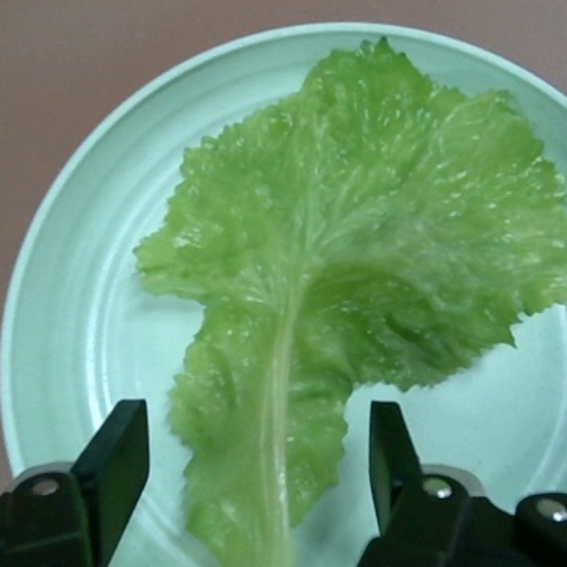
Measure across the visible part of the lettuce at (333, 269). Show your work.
Real size ≈ 14.4 cm
Edge pixels: (176, 433), (504, 94)
Size in pixels = √((504 - 176)² + (433 - 94)²) = 472 px
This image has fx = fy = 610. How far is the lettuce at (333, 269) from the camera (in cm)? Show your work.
Depth = focal length · real size / size in pixels = 610 · 14.4 / 472 = 18.6 cm
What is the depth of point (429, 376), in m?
0.182
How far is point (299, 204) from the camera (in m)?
0.189
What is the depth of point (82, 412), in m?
0.174
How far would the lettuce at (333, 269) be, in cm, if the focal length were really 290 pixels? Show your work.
Depth = focal length · real size / size in pixels = 290 · 14.4 / 472 = 8.8 cm
